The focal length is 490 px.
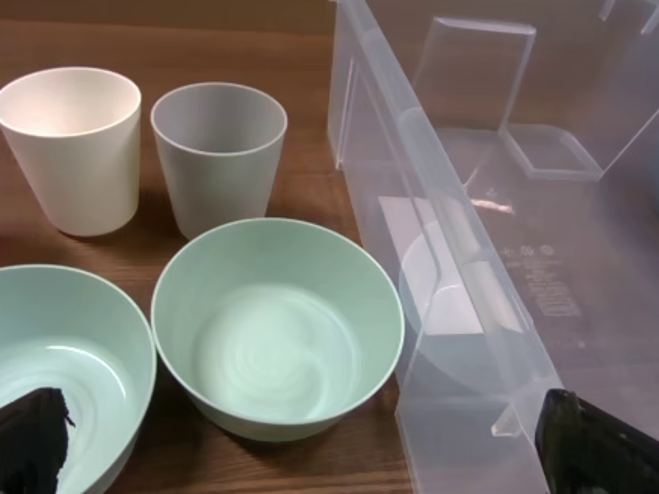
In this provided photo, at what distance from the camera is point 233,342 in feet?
0.873

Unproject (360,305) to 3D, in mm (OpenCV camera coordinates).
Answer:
(16, 32, 270)

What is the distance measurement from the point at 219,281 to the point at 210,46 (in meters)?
0.350

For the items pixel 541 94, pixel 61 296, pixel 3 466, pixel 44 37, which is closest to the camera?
pixel 3 466

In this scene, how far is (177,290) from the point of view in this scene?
24.4 centimetres

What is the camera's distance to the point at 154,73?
463 millimetres

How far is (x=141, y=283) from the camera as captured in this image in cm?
28.5

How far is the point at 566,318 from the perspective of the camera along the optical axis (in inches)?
12.47

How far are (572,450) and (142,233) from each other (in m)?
0.284

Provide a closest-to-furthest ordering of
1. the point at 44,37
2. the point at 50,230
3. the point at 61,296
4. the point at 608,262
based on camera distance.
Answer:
the point at 61,296, the point at 50,230, the point at 608,262, the point at 44,37

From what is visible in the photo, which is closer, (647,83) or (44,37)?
(647,83)

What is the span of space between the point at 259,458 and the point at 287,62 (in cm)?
41.6

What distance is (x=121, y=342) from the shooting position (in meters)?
0.231

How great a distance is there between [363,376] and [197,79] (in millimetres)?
347

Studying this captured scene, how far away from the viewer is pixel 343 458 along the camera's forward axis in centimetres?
23.3

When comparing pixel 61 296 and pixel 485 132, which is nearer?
pixel 61 296

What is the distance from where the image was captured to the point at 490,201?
392mm

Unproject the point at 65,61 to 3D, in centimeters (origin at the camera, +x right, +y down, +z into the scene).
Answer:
(-25.6, -18.0, 45.8)

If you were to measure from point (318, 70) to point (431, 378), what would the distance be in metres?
0.396

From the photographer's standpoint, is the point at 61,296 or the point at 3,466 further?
the point at 61,296

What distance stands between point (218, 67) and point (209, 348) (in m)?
0.335

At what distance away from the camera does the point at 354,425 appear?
246 mm

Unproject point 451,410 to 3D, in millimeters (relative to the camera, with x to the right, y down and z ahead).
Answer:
(46, 63, 191)
